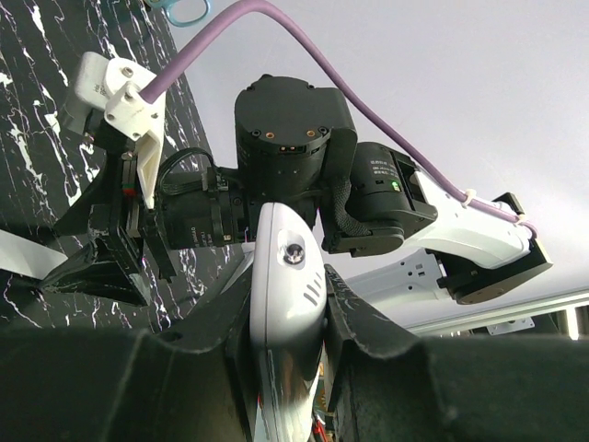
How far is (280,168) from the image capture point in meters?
0.20

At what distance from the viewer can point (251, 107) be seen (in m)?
0.20

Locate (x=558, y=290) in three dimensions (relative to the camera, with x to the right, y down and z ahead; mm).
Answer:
(617, 155, 834)

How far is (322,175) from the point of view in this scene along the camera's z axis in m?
0.23

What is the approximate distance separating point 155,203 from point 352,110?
62.6 cm

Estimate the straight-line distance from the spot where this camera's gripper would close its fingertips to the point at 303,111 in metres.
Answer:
0.10

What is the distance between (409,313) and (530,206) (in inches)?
14.48

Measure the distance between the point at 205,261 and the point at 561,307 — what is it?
0.81 m

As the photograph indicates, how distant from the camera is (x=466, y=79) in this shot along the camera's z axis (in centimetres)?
73.5

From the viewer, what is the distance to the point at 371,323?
8.2 centimetres

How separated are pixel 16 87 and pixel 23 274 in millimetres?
162

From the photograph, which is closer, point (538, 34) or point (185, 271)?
point (185, 271)

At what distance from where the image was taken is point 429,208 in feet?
0.93

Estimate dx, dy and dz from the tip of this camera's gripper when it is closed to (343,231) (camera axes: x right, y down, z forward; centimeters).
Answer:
(3.5, -1.4, 10.3)

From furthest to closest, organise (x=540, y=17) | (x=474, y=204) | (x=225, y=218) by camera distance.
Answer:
1. (x=540, y=17)
2. (x=474, y=204)
3. (x=225, y=218)

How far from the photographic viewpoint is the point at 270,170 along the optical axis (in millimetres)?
205

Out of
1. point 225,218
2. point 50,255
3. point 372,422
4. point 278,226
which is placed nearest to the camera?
point 372,422

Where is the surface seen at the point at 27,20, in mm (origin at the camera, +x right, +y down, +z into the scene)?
(-251, -190, 332)

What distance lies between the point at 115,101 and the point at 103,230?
0.247 ft

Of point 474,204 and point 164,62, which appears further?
point 164,62

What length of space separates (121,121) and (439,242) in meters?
0.28

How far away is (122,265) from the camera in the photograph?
8.92 inches

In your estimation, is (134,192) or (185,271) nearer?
(134,192)

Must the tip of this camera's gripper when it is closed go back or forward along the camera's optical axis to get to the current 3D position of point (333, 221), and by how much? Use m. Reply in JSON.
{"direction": "forward", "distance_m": 0.109}

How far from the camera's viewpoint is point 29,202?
0.28 m

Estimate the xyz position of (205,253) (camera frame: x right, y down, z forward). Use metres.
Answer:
(-0.148, 0.048, 0.587)

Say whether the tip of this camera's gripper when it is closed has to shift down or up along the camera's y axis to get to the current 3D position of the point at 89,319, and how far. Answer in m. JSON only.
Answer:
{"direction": "down", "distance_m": 0.063}
